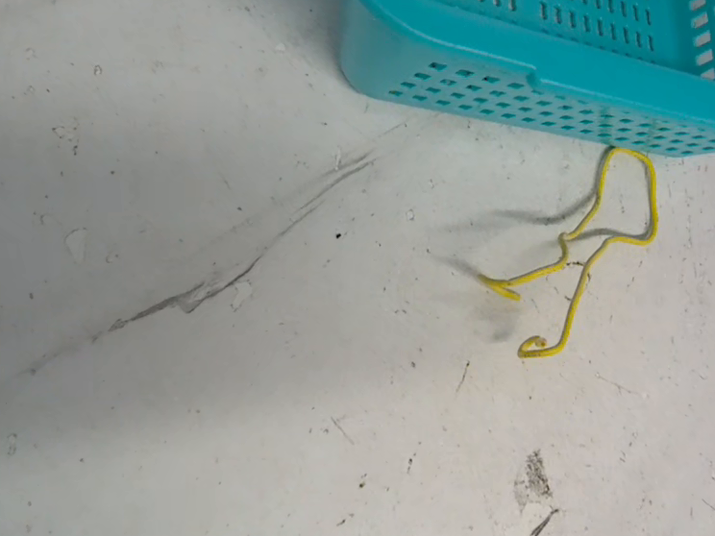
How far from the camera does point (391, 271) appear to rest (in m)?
0.268

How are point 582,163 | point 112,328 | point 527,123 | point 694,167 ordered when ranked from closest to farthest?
point 112,328
point 527,123
point 582,163
point 694,167

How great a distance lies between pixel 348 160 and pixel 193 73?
0.217 feet

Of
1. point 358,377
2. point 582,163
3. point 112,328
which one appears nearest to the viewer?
point 112,328

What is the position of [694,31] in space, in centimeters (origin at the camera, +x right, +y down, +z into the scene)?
(18.6, -12.2, 33.4)

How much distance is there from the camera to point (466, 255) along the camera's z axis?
0.280 m

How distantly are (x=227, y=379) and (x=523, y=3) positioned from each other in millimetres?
219

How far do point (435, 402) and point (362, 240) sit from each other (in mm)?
68

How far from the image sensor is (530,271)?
0.946ft

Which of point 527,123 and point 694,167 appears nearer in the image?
point 527,123

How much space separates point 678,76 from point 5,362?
0.755 ft

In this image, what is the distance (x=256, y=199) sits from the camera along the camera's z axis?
10.10 inches

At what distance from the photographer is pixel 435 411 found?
261 mm

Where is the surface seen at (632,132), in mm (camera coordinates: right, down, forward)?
(124, -57, 277)

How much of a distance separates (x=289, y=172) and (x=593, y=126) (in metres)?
0.134

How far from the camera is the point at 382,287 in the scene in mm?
264

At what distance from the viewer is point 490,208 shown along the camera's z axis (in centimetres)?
28.8

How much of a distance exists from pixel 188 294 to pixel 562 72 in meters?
0.146

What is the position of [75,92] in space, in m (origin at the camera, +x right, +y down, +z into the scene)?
(-0.097, -0.058, 0.245)

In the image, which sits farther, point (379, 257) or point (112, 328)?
point (379, 257)

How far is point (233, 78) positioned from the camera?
263mm

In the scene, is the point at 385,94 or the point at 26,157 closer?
the point at 26,157

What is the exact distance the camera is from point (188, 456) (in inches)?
9.09
